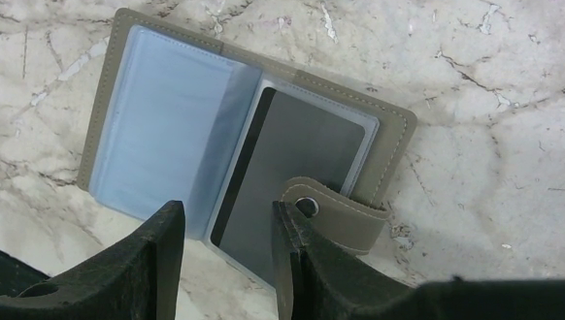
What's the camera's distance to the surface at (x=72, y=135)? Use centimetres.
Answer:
Looks like 24.6 centimetres.
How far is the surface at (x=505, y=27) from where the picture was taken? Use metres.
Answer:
Roughly 0.180 metres from the viewpoint.
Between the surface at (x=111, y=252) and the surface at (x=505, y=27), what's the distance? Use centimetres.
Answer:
Best guess: 17.4 centimetres.
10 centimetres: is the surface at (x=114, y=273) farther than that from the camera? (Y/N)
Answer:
N
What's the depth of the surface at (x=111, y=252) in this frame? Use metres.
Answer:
Looks like 0.094 metres.
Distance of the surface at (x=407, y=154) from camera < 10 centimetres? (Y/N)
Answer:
N
